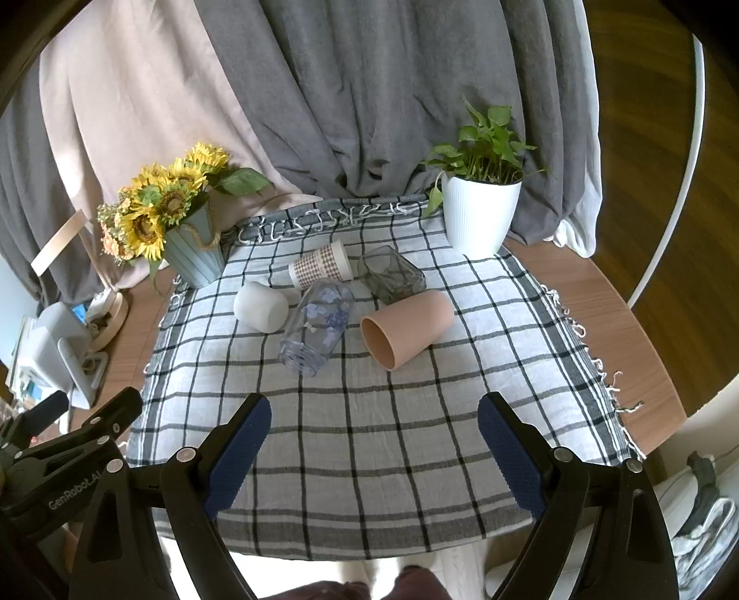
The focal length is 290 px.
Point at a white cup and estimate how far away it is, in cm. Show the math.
Pixel: (260, 305)
Edge pixels: (252, 327), (270, 287)
Size in pixels = sqrt((270 - 252)**2 + (327 - 287)**2) = 44 px
Actual size ~ 6.4 cm
Distance = focal length * actual size / size in pixels = 290 * 6.4 / 44 = 42.2 cm
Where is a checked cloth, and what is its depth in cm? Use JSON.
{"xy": [373, 463], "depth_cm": 28.4}
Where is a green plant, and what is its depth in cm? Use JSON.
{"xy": [499, 157], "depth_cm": 37.0}
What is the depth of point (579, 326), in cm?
37.0
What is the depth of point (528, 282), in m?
0.436
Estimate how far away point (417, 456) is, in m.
0.285
